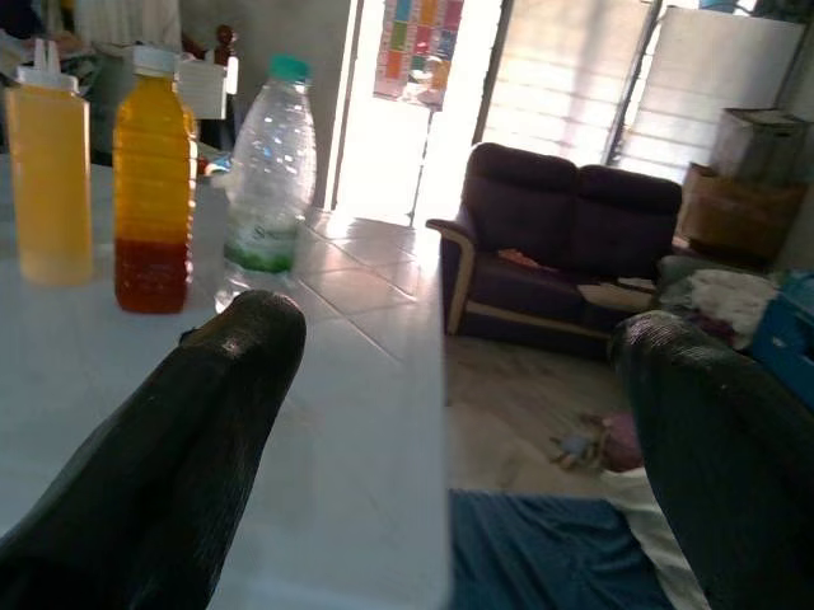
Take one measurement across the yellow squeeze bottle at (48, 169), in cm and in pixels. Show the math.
Real size ≈ 18.1 cm
Endpoints: (44, 47), (53, 284)
Apparent size = √((53 − 44)² + (284 − 47)²) = 237 px
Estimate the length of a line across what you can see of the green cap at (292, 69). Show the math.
Real size ≈ 3.0 cm
Endpoints: (269, 64), (310, 74)
Apparent size = √((310 − 269)² + (74 − 64)²) = 42 px
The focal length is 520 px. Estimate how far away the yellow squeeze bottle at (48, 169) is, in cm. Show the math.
Distance = focal length × real size / apparent size = 520 × 18.1 / 237 = 39.7 cm
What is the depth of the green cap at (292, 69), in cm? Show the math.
Distance = focal length × real size / apparent size = 520 × 3.0 / 42 = 37.1 cm
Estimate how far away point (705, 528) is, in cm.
7.3
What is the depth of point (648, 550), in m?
0.959
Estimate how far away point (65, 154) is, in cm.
40.2
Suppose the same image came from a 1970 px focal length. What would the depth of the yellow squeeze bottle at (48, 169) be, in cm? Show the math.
Distance = focal length × real size / apparent size = 1970 × 18.1 / 237 = 150.5 cm
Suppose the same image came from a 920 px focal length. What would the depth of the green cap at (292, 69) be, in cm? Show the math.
Distance = focal length × real size / apparent size = 920 × 3.0 / 42 = 65.7 cm
